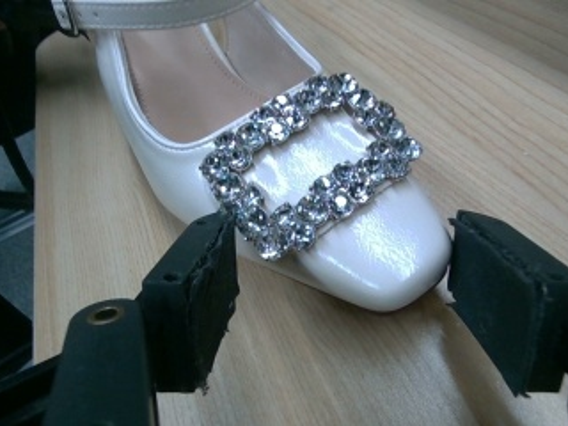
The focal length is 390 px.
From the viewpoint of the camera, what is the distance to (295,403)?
11.0 cm

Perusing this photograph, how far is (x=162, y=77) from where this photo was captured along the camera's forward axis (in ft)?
0.510

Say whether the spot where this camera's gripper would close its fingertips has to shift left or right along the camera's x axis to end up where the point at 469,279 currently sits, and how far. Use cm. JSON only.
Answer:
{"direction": "right", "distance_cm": 2.4}

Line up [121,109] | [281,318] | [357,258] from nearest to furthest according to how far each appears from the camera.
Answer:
[357,258], [281,318], [121,109]

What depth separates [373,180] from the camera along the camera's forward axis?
10.3 cm

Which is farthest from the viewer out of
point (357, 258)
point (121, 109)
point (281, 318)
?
point (121, 109)

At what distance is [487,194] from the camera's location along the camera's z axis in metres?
0.133

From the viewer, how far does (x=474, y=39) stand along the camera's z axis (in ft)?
0.612

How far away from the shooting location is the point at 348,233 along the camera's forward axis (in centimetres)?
10.3

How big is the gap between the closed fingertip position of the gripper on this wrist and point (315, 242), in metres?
0.011

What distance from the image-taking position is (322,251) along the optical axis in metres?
0.104

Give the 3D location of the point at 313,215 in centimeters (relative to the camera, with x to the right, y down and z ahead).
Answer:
(0.8, 0.1, 10.4)

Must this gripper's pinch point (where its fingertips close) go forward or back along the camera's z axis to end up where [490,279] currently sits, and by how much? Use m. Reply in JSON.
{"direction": "back", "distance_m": 0.037}

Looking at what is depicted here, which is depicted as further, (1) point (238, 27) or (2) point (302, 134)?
(1) point (238, 27)

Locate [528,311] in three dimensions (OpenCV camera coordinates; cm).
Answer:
(4.3, 1.7, 6.4)

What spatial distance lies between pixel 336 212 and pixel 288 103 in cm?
3.7

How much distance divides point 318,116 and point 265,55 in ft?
0.168

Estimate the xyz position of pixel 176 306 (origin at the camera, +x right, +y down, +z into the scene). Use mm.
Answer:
(-18, 16, 68)

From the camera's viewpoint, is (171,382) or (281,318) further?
(281,318)

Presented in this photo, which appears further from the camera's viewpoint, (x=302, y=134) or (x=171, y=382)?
(x=302, y=134)

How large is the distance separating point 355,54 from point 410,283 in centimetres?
15.0

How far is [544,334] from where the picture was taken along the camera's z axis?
63 mm

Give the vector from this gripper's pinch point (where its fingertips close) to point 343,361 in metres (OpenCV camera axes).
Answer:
(0.001, 0.038, 0.002)

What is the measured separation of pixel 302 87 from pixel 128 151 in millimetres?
124

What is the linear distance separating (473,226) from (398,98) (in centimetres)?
10.8

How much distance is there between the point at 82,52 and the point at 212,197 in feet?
0.816

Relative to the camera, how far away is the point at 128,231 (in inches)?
6.72
